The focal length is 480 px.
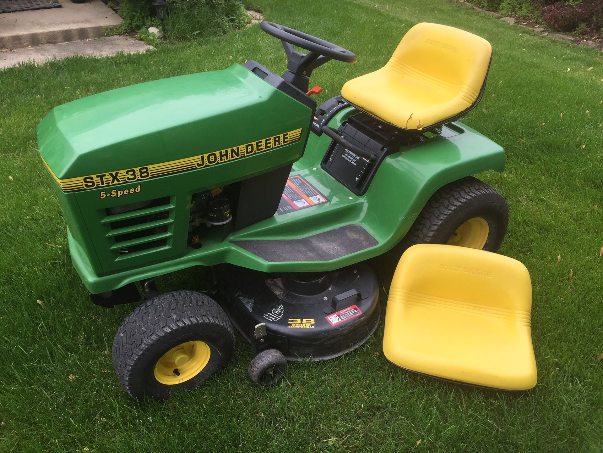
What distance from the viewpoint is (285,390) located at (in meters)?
1.98

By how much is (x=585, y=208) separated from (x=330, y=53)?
2.29 m

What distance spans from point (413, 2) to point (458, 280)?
927cm

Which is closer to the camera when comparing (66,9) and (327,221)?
(327,221)

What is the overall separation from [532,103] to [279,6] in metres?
3.97

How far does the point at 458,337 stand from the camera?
6.81ft

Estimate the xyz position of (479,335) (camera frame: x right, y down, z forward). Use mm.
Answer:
(777, 474, 2092)

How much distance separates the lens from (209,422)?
184 centimetres

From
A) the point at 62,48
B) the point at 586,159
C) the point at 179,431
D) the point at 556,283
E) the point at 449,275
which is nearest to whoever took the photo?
the point at 179,431

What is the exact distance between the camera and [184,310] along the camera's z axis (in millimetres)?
1787

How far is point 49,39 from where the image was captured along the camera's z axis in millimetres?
5348

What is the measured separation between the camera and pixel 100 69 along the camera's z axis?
15.3 ft

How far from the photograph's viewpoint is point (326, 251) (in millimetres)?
2146

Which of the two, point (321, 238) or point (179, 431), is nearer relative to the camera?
point (179, 431)

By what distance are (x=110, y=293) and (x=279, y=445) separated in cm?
90

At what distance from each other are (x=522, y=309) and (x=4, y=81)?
178 inches

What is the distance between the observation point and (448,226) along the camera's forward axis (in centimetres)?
238

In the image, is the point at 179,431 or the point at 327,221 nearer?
the point at 179,431

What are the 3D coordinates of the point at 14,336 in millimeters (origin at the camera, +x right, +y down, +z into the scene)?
(-1254, 480, 2098)

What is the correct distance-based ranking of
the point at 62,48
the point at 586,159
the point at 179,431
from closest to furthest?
the point at 179,431, the point at 586,159, the point at 62,48

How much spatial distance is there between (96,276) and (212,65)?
349cm

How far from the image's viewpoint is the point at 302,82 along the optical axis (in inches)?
77.9

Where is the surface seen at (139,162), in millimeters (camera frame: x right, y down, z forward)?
(-547, -217, 1622)
